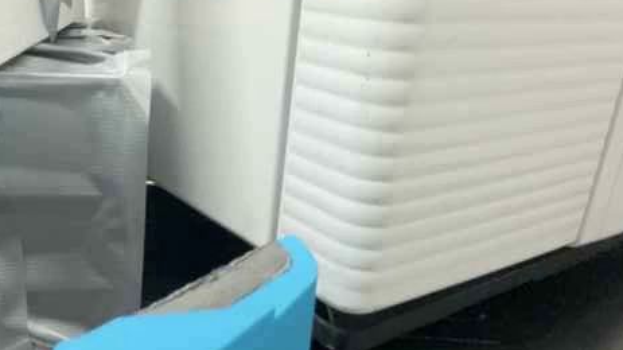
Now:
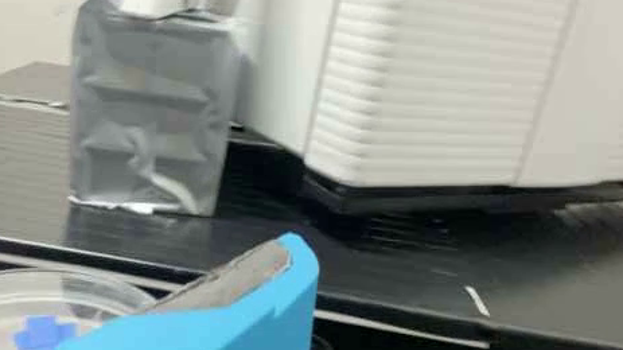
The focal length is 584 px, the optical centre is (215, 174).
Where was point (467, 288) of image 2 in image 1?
out of view
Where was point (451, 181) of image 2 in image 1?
[499, 266]
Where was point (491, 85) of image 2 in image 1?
[553, 117]
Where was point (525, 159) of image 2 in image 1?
[591, 209]
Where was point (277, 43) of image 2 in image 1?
[206, 74]
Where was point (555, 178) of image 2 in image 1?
out of view
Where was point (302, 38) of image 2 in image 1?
[244, 68]
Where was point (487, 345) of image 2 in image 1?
out of view
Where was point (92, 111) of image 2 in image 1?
out of view
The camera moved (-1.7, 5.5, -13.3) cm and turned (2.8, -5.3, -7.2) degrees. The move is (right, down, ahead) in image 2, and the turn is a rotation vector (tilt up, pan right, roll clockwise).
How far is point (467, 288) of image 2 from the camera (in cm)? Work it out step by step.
In image 1: out of view, so can't triangulate
Depth by eye ≈ 30.5 cm
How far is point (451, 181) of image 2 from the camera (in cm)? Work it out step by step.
In image 1: (499, 266)
Lens distortion: small
With the camera's turn undone = (499, 266) rotated by (-2.8, 5.3, 7.2) degrees = (556, 342)
Shift in y = 342 - 181 = 161 px
Pixels from centre = 342 - 174 = 168 px
Depth = (focal length · move down - pixels from centre · move ahead) / shift = (584 · 5.5 - 168 · (-13.3)) / 161 = (3212 - (-2234.4)) / 161 = 5446.4 / 161 = 33.8 cm
